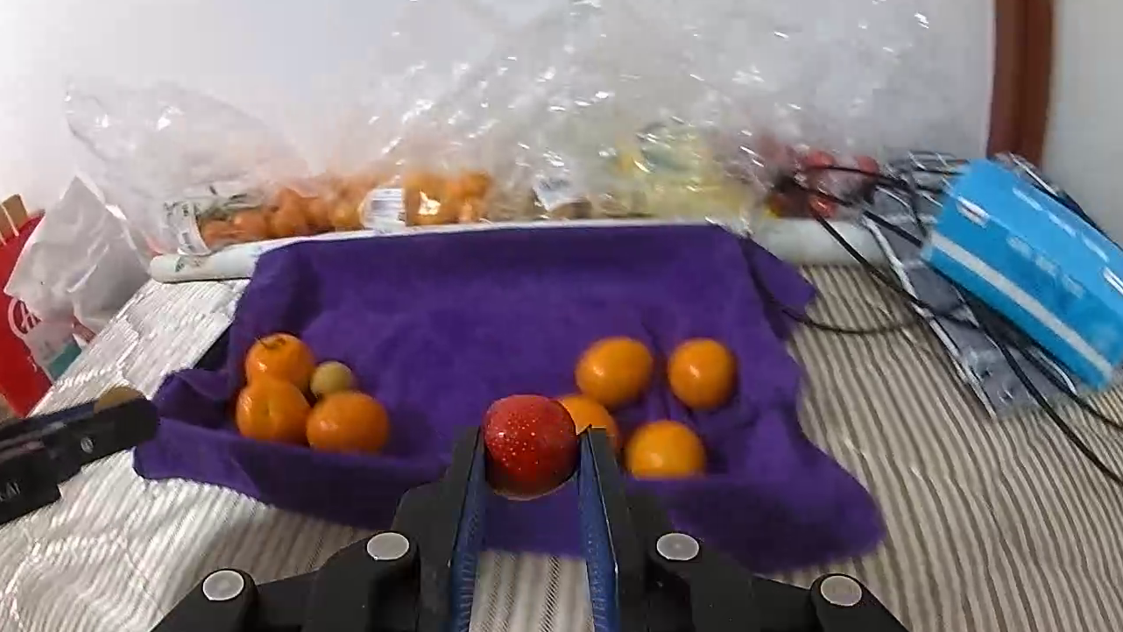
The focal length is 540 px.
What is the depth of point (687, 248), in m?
0.337
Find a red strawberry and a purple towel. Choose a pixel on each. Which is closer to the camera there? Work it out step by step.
Red strawberry: at (529, 442), depth ≈ 11.1 cm
Purple towel: at (486, 297), depth ≈ 36.2 cm
Compare the depths: 11.1 < 36.2
Answer: red strawberry
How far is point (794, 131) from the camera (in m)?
0.355
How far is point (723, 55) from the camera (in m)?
0.386
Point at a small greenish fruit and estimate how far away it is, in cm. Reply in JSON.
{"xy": [332, 378], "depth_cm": 28.6}
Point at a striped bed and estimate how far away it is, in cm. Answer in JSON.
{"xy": [960, 542], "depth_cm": 16.2}
